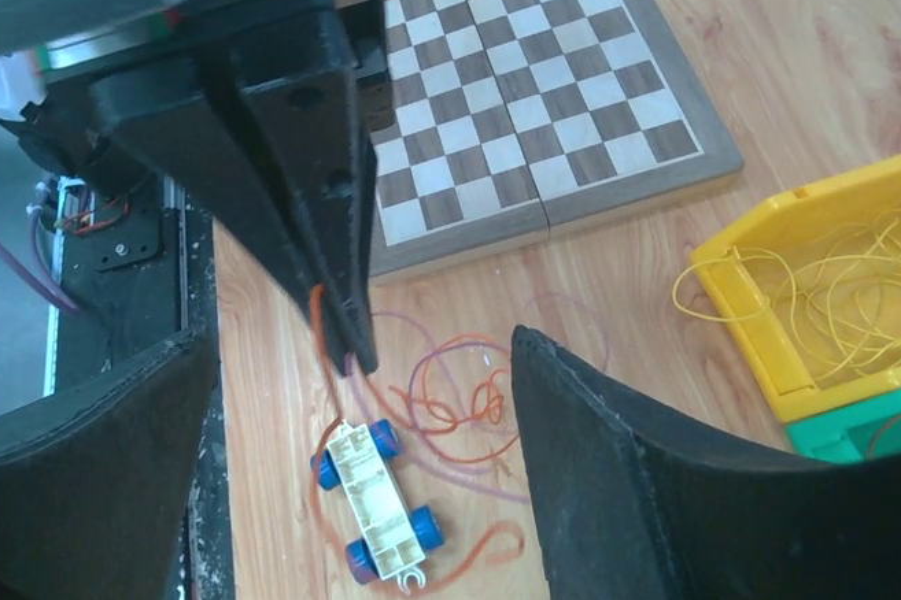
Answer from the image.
teleop check: sideways distance from claw to the yellow bin located at (845, 200)? Use a full sentence. -> The TCP must translate sideways to align with the yellow bin located at (845, 200), by 11.4 inches to the right.
Suppose you drive the end effector forward by 4.1 inches. Would you still come up short of the yellow bin located at (845, 200)? Write 1 for yes and 0 for no. -> 1
